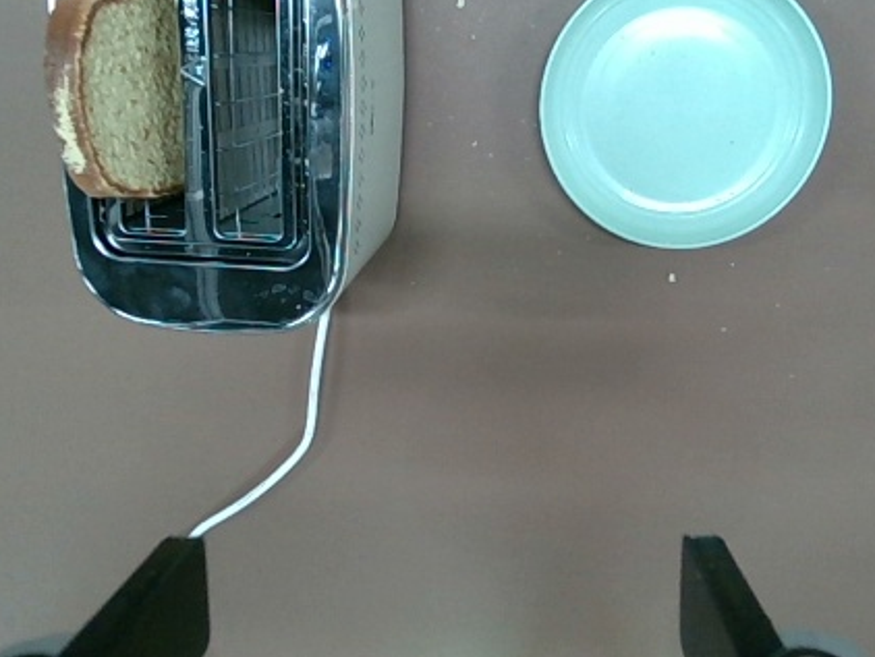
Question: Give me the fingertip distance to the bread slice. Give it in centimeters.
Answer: roughly 32 centimeters

